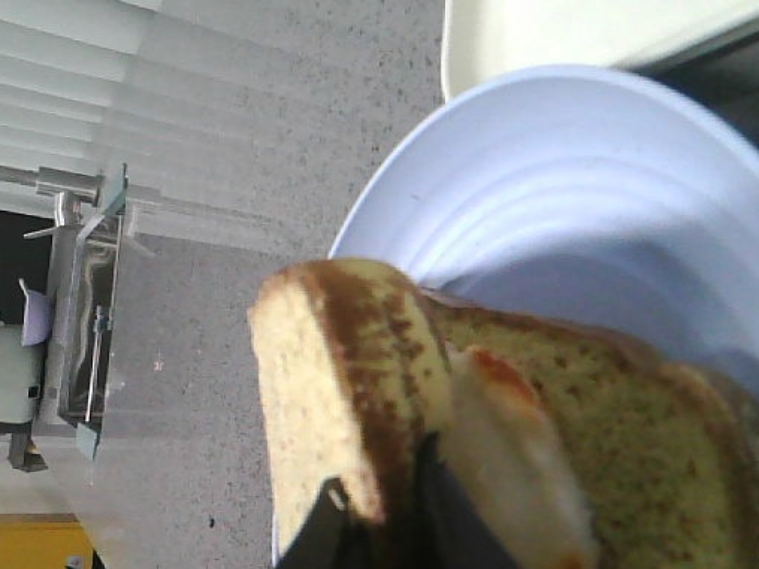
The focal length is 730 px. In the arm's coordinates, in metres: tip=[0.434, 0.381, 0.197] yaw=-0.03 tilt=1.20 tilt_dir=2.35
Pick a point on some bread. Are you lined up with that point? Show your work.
Bread: pixel (335, 371)
Spot straight below the gripper: (567, 535)
Offset right in the image ≈ 0.014 m (as if seen from straight overhead; perspective puts the point's pixel left of the landing spot)
Offset up in the image ≈ 0.020 m
Image right, in the arm's axes = (cos(yaw), sin(yaw)) = (cos(-0.03), sin(-0.03)) = (1.000, -0.030)
Image up, in the arm's axes = (-sin(yaw), cos(yaw)) = (0.030, 1.000)
Move = offset right × image right + offset up × image up = 0.014 × (1.000, -0.030) + 0.020 × (0.030, 1.000) = (0.015, 0.020) m
New position = tip + move = (0.434, 0.381) + (0.015, 0.020) = (0.449, 0.401) m
Distance to move = √(0.015² + 0.020²) = 0.025 m
Lined up (within 0.02 m)? 0.025 ≥ 0.02, so no
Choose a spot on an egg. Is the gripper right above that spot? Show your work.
Egg: pixel (501, 436)
Spot straight below the gripper: (567, 535)
Offset right in the image ≈ -0.002 m
Offset up in the image ≈ 0.017 m
Image right, in the arm's axes = (cos(yaw), sin(yaw)) = (cos(-0.03), sin(-0.03)) = (1.000, -0.030)
Image up, in the arm's axes = (-sin(yaw), cos(yaw)) = (0.030, 1.000)
Move = offset right × image right + offset up × image up = -0.002 × (1.000, -0.030) + 0.017 × (0.030, 1.000) = (-0.001, 0.017) m
New position = tip + move = (0.434, 0.381) + (-0.001, 0.017) = (0.433, 0.398) m
Distance to move = √((-0.001)² + 0.017²) = 0.017 m
Lined up (within 0.02 m)? 0.017 < 0.02, so yes
